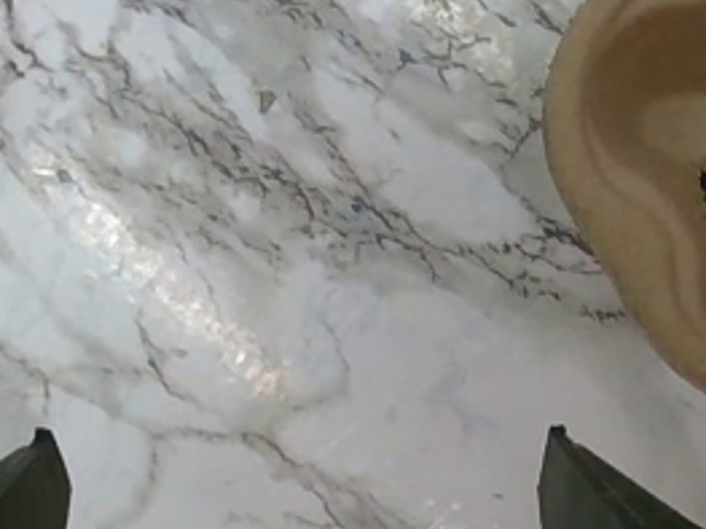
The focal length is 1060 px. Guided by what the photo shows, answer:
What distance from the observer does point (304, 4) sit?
0.312 meters

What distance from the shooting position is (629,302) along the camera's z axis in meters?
0.221

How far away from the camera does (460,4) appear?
11.85 inches

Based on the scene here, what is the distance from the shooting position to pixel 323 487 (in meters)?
0.315

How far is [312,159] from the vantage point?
1.026ft

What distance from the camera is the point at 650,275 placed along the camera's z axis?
0.217 metres

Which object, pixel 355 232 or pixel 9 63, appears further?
pixel 9 63

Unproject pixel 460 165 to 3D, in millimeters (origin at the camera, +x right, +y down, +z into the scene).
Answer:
(30, -28, 302)

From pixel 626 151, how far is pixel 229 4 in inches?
5.49

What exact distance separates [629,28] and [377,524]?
163 millimetres

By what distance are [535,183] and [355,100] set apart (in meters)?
0.057

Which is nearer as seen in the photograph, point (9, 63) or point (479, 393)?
point (479, 393)

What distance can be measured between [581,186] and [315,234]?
4.35 inches

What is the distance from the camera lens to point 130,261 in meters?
0.328

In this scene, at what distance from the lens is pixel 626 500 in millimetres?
117

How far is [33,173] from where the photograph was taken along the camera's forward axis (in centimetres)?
33.5

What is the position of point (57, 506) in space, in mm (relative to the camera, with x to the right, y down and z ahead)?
(-41, 34, 144)

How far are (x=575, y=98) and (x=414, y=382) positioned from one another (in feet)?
0.377

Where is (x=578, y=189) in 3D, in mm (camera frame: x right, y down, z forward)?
(47, -15, 220)
